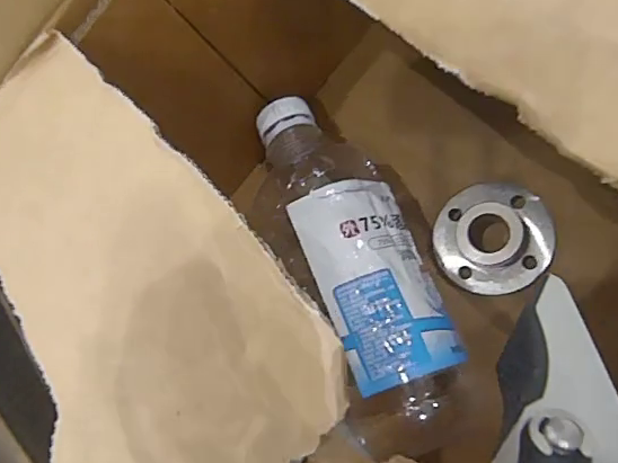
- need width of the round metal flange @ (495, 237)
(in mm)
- About 57 mm.
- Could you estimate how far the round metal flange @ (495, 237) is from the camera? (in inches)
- About 10.8 in.
